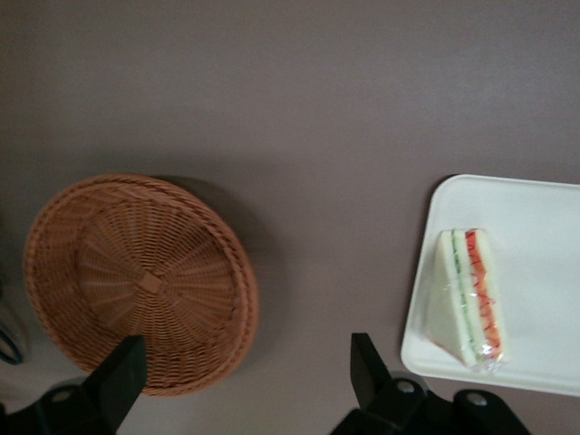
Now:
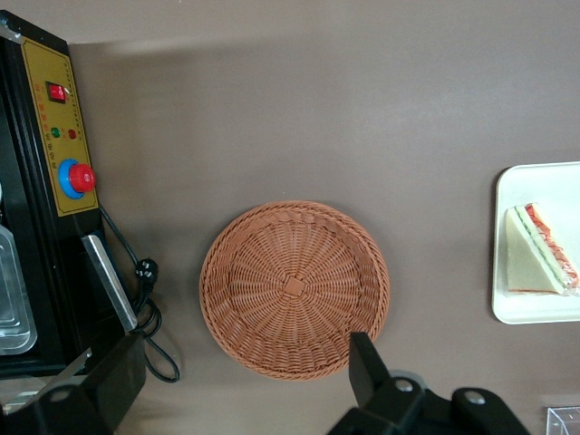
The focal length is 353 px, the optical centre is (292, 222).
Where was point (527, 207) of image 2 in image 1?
[469, 234]
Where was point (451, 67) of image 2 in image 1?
[394, 14]
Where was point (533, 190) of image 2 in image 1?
[483, 211]
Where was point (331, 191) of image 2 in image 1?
[209, 169]
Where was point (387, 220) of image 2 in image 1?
[280, 219]
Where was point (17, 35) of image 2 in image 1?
out of view
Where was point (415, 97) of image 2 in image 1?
[336, 53]
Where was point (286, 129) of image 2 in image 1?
[155, 74]
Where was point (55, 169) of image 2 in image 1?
out of view
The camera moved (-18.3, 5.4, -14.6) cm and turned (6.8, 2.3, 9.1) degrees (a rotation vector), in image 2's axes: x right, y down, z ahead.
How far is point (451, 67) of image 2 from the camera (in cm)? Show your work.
Same point in image 1: (394, 14)
Lens distortion: small
Without the rotation = (394, 14) rotated by (-6.8, -2.3, -9.1) degrees = (345, 57)
Parallax in x = 345 - 451 = -106 px
Pixels from centre = 345 - 292 = 53 px
Depth = (focal length * move right - pixels from centre * move ahead) / parallax = (353 * (-18.3) - 53 * (-14.6)) / (-106) = (-6459.9 - (-773.8)) / (-106) = -5686.1 / (-106) = 53.6 cm
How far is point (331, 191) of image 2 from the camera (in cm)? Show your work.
Same point in image 1: (209, 169)
Lens distortion: small
Without the rotation = (209, 169) rotated by (-6.8, -2.3, -9.1) degrees = (191, 226)
Parallax in x = 191 - 331 = -140 px
Pixels from centre = 191 - 292 = -101 px
Depth = (focal length * move right - pixels from centre * move ahead) / parallax = (353 * (-18.3) - (-101) * (-14.6)) / (-140) = (-6459.9 - 1474.6) / (-140) = -7934.5 / (-140) = 56.7 cm
